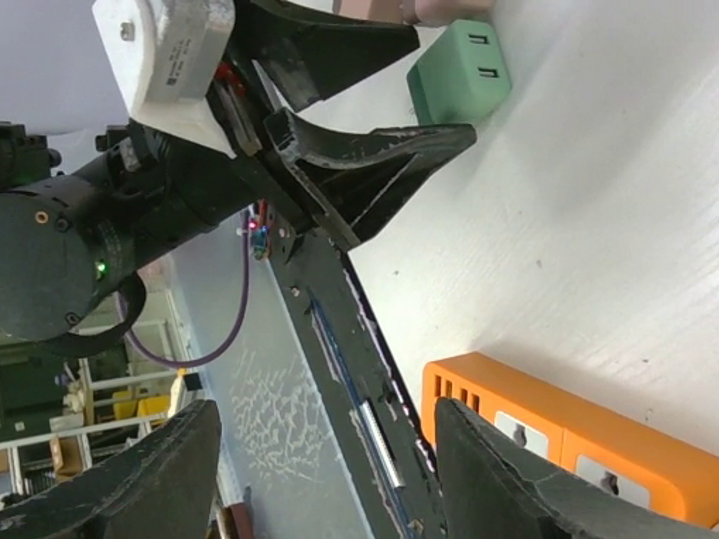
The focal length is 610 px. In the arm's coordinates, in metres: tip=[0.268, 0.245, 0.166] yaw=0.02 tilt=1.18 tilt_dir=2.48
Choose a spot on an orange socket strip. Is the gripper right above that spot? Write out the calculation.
Orange socket strip: pixel (630, 459)
Spot straight below the gripper: (714, 332)
Error right in the image ≈ -0.007 m
Error up in the image ≈ -0.047 m
Image right, in the arm's axes = (cos(yaw), sin(yaw)) = (cos(0.02), sin(0.02)) = (1.000, 0.020)
Image up, in the arm's axes = (-sin(yaw), cos(yaw)) = (-0.020, 1.000)
Move = error right × image right + error up × image up = -0.007 × (1.000, 0.020) + (-0.047) × (-0.020, 1.000) = (-0.006, -0.047) m
New position = tip + move = (0.268, 0.245) + (-0.006, -0.047) = (0.262, 0.198) m
Distance to move = √((-0.006)² + (-0.047)²) = 0.047 m
Lined up (within 0.02 m)? 0.047 ≥ 0.02, so no
